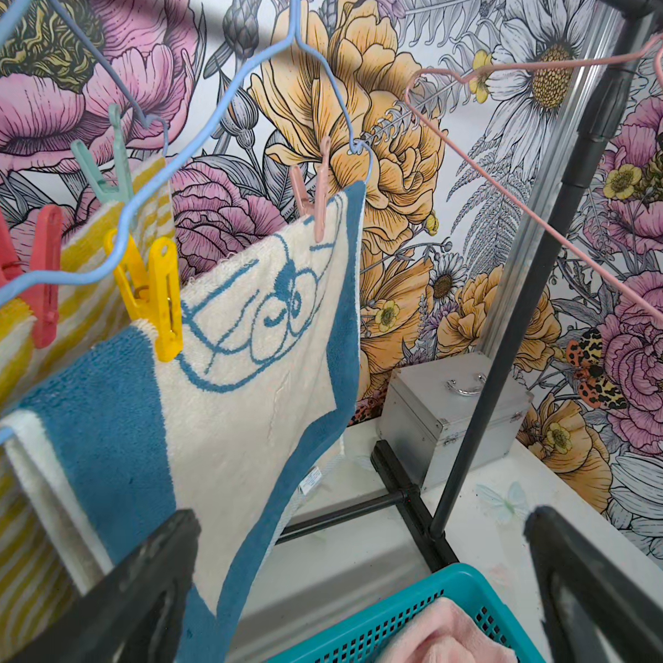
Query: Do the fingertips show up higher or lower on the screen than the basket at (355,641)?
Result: higher
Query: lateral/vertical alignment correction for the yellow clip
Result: 9.1 cm to the left and 3.0 cm up
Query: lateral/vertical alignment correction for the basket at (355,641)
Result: 1.4 cm to the left and 39.2 cm down
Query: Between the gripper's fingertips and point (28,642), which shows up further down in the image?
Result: point (28,642)
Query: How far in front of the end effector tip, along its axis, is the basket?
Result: 15.4 cm
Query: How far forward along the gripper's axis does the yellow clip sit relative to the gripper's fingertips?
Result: 8.2 cm
